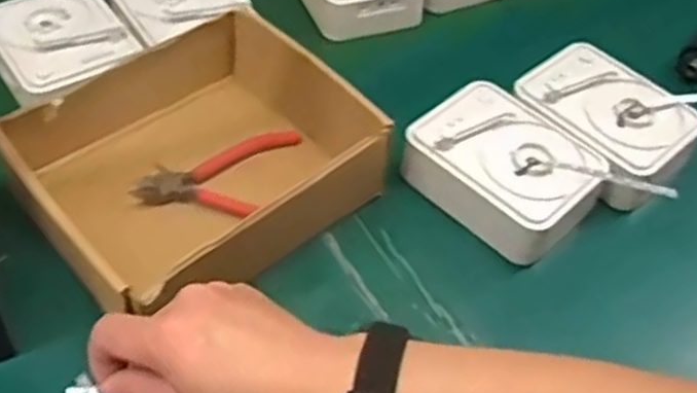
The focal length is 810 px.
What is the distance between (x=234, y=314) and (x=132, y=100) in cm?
24.9

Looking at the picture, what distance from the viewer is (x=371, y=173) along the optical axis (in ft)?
1.824

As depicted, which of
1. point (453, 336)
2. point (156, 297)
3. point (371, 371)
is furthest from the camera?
point (453, 336)

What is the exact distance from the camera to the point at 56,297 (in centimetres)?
52.7

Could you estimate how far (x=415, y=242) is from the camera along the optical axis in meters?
0.576

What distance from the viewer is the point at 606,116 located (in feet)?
1.985

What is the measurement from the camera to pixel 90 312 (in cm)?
52.5

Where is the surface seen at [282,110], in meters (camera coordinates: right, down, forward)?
(-0.052, -0.067, 0.634)

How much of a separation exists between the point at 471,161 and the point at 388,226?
0.076 meters

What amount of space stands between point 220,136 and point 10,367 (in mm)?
223

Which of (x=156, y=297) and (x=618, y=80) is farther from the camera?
(x=618, y=80)

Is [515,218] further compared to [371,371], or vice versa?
[515,218]

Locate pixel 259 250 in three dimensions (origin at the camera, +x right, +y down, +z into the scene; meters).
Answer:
(-0.056, 0.034, 0.509)

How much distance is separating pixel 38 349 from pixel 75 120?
16.2cm

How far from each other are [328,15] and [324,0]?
0.014 metres

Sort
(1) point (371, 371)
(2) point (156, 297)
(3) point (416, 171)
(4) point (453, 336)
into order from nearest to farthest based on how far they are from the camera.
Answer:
(1) point (371, 371)
(2) point (156, 297)
(4) point (453, 336)
(3) point (416, 171)

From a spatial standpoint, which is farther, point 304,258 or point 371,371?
point 304,258

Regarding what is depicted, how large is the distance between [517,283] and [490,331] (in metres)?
0.046

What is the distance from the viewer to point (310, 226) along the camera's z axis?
1.772 feet

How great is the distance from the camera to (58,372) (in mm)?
487

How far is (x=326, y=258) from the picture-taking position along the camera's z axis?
0.557 metres

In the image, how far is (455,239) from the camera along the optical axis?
0.583m

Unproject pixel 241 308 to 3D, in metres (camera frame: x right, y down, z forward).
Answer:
(-0.054, 0.057, 0.411)
